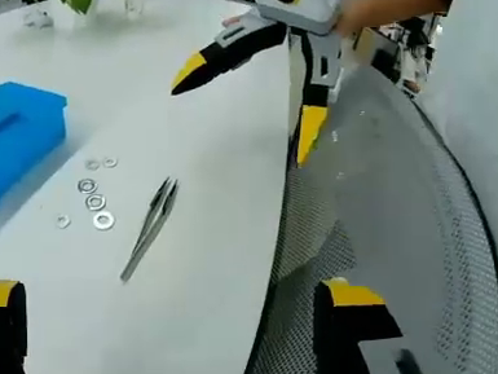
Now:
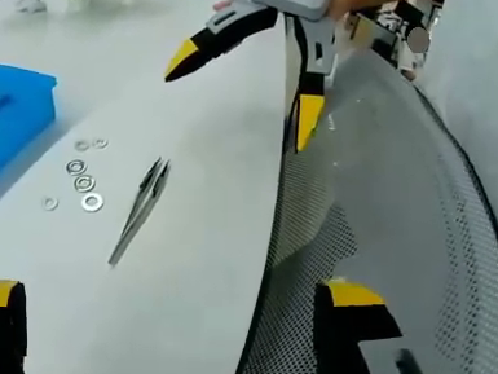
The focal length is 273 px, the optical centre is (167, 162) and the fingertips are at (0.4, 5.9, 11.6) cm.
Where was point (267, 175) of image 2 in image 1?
[270, 194]
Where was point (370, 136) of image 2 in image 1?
[371, 151]
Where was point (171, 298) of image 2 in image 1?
[179, 312]
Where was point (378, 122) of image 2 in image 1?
[379, 133]
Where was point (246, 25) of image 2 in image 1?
[255, 40]
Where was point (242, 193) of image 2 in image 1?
[247, 211]
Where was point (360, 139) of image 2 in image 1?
[362, 153]
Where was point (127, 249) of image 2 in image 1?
[138, 265]
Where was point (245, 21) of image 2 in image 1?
[254, 36]
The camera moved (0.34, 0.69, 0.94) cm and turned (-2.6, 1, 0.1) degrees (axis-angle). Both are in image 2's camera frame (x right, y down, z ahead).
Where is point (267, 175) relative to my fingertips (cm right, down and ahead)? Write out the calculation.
Same point in image 1: (270, 194)
Lens distortion: small
Without the rotation = (270, 194) rotated by (2.6, -1, -0.1) degrees = (264, 181)
Parallax in y = 181 - 175 = 6 px, too small to triangulate
Estimated depth ≈ 28.0 cm
Right of the camera ≈ 10.8 cm
Down from the camera ≈ 1.3 cm
Offset = (right, down, depth) - fingertips = (10.8, 1.3, 28.0) - (0.4, 5.9, 11.6) = (10.4, -4.6, 16.4) cm
If I closed now, would that point be between the fingertips? no
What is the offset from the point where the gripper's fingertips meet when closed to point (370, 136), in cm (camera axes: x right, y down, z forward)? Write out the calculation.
Same point in image 1: (371, 151)
Lens distortion: too large to triangulate
Estimated depth ≈ 23.0 cm
Right of the camera ≈ 21.6 cm
Down from the camera ≈ -2.8 cm
Offset = (right, down, depth) - fingertips = (21.6, -2.8, 23.0) - (0.4, 5.9, 11.6) = (21.2, -8.7, 11.4) cm
If I closed now, would that point be between the fingertips? no
